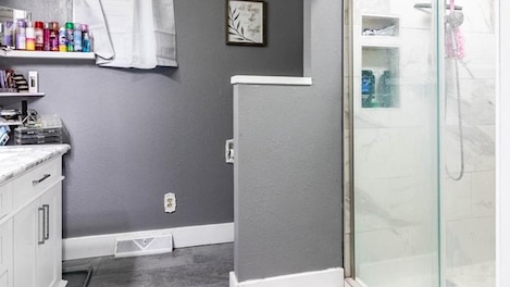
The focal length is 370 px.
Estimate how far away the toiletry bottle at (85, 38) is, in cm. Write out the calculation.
Endpoints: (85, 24), (86, 52)
Actual span ≈ 18.6 cm
Apparent span = sqrt((86 - 85)^2 + (52 - 24)^2) = 28 px
Depth = focal length * actual span / apparent span = 370 * 18.6 / 28 = 245.8 cm
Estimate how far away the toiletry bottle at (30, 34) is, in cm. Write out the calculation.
Endpoints: (30, 21), (30, 50)
Actual span ≈ 18.9 cm
Apparent span = 50 - 21 = 29 px
Depth = focal length * actual span / apparent span = 370 * 18.9 / 29 = 241.1 cm
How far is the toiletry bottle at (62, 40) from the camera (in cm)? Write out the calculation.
Endpoints: (63, 24), (63, 52)
Actual span ≈ 17.9 cm
Apparent span = 52 - 24 = 28 px
Depth = focal length * actual span / apparent span = 370 * 17.9 / 28 = 236.5 cm
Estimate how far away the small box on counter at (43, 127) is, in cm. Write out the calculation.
Endpoints: (14, 131), (64, 128)
Actual span ≈ 32.4 cm
Apparent span = sqrt((64 - 14)^2 + (131 - 128)^2) = 50 px
Depth = focal length * actual span / apparent span = 370 * 32.4 / 50 = 239.8 cm
